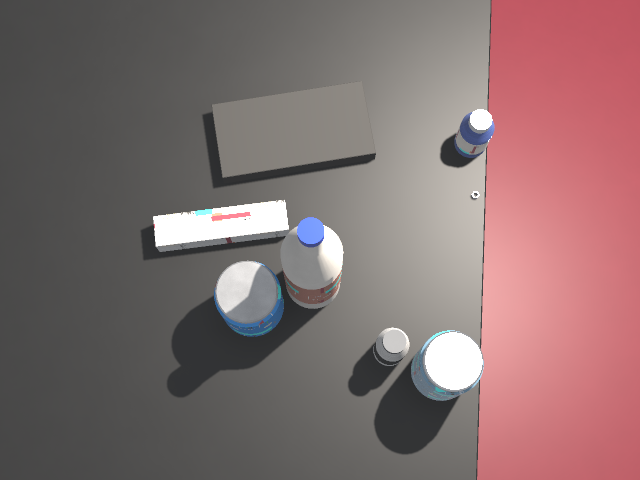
Camera-to-jar at column 447, row 365 range? Answer: approx. 115 centimeters
Is the point at column 528, row 334 located more distant from the camera compared to the box at column 293, row 132? (Y/N) Answer: Y
Give me the range from the camera to the bottle at column 474, row 133. Answer: approx. 128 centimeters
depth check: the point at column 460, row 128 vs the point at column 571, row 73, which is farther Answer: the point at column 571, row 73
How far does the point at column 0, row 91 lie from the point of view of this shot? Answer: approx. 138 centimeters
How far is the point at column 66, row 101 from where the picture was taken? Answer: approx. 138 centimeters
Estimate the camera's range to the point at column 229, row 291. Answer: approx. 119 centimeters
How far does the camera sit from the point at column 593, row 327? Answer: approx. 213 centimeters
